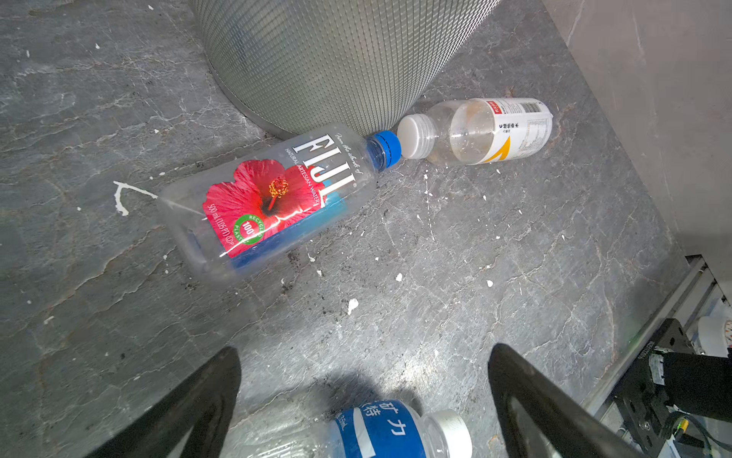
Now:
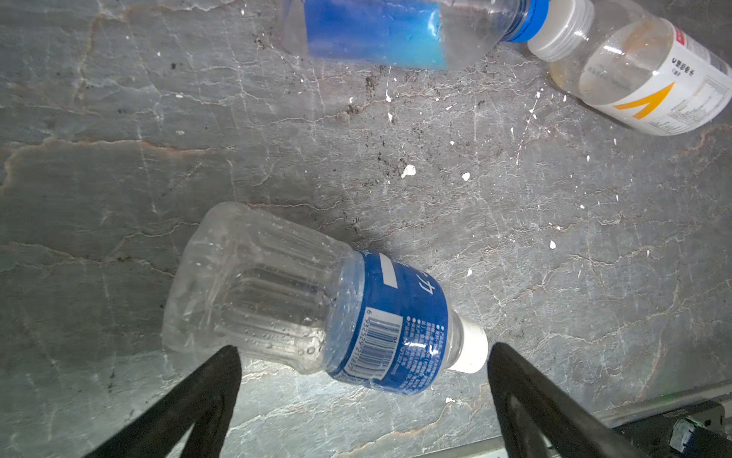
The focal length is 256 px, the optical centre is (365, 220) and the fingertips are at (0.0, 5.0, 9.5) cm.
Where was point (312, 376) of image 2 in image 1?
out of view
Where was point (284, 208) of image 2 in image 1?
[263, 410]
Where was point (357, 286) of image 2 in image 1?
out of view
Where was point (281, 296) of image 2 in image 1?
out of view
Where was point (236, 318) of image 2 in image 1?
out of view
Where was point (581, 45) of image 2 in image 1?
[437, 139]
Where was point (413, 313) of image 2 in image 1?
out of view
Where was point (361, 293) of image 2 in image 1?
out of view
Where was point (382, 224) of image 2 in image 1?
[349, 364]
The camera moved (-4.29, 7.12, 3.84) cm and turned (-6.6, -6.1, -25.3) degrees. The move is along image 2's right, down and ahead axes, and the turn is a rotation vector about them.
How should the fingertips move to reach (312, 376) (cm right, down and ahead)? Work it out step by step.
Same point in image 1: out of view, so can't triangulate
Depth ≈ 16.0 cm
Right of the camera ≈ -3.3 cm
Down from the camera ≈ 9.1 cm
From the fingertips = (right, down, depth) − fingertips = (-3.3, 9.1, 16.0) − (0.0, 5.0, 9.5) = (-3.3, 4.1, 6.5) cm
Between the fingers? no
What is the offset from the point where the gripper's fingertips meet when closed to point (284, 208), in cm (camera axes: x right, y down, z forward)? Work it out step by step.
Same point in image 1: (263, 410)
Lens distortion: small, but non-square pixels can throw off triangulation
Depth ≈ 15.9 cm
Right of the camera = (x − centre x) × depth ÷ focal length = (284 − 365) × 15.9 ÷ 256 = -5.0 cm
Down from the camera = (y − centre y) × depth ÷ focal length = (208 − 220) × 15.9 ÷ 256 = -0.7 cm
From the fingertips = (right, down, depth) − fingertips = (-5.0, -0.7, 15.9) − (0.0, 5.0, 9.5) = (-5.0, -5.7, 6.4) cm
Between the fingers? no
